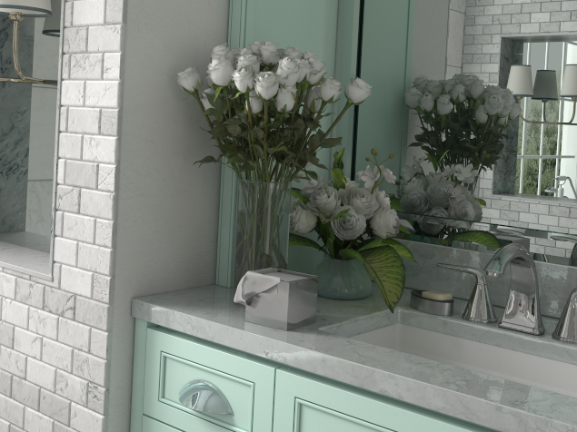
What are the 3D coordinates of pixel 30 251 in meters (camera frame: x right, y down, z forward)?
(-0.77, 0.11, 2.38)

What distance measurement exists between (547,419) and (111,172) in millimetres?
1080

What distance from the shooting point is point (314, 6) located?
231cm

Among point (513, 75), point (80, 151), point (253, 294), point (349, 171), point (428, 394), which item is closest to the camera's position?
point (428, 394)

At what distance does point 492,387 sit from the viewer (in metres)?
1.49

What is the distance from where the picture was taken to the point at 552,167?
205 centimetres

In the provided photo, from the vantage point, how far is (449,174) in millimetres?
2226

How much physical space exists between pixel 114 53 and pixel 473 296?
104 cm

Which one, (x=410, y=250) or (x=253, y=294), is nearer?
(x=253, y=294)

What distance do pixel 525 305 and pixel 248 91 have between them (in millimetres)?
802

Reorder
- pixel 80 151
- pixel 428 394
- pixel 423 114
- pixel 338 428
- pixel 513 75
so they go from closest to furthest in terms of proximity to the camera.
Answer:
pixel 428 394, pixel 338 428, pixel 80 151, pixel 513 75, pixel 423 114

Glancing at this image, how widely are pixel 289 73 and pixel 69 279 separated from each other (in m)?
0.76

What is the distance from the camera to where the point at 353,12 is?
7.77ft

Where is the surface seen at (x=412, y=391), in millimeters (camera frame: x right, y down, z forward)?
(220, 313, 1499)

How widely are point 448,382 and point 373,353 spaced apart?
19cm

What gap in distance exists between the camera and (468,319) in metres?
1.98

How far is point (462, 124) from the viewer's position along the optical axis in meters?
2.19

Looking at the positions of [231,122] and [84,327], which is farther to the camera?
[84,327]

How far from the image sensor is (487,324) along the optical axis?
6.40 feet

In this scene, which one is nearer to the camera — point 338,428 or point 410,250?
point 338,428

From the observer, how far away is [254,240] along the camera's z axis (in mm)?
1924

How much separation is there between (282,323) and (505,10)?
1013 millimetres

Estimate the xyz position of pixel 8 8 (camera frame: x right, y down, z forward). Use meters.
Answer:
(-0.77, -0.57, 2.13)
